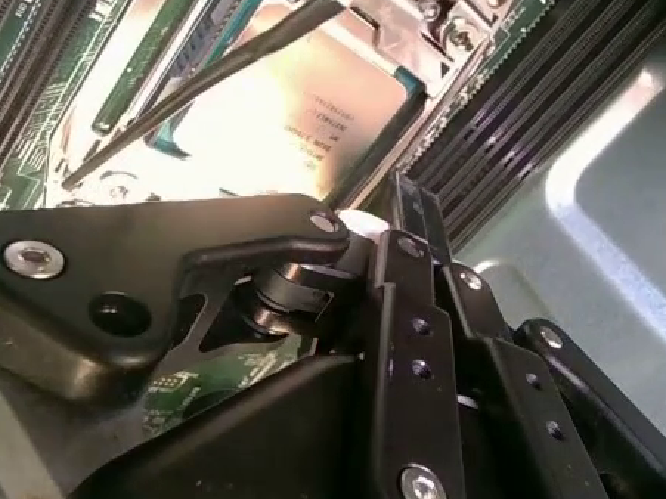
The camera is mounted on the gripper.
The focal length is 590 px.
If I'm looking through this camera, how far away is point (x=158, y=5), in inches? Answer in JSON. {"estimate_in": 4.2}
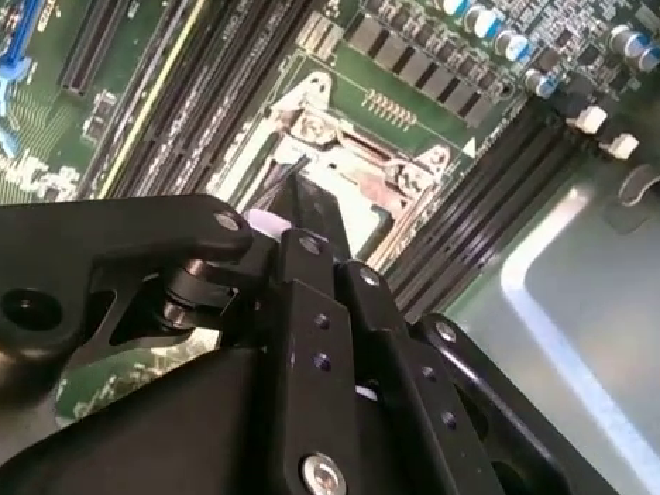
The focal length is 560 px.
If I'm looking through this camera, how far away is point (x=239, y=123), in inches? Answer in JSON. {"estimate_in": 7.2}
